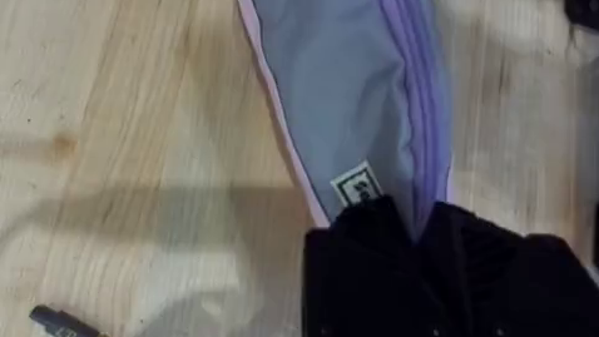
- How far off is the spot at (120, 72) from whoever took this picture?
- approximately 9.9 in
- Say whether the spot at (193, 164) sits closer to the lens than the spot at (549, 258) does. Reply YES or NO.
- NO
- What's the distance from my viewpoint to the spot at (99, 48)?
- approximately 9.9 in
- Distance from the spot at (99, 48) to the spot at (399, 104)?
- approximately 6.7 in
- What distance is the spot at (82, 25) from the camera at?
- approximately 9.9 in
- Estimate how far from the lens the spot at (399, 104) is.
- approximately 7.2 in
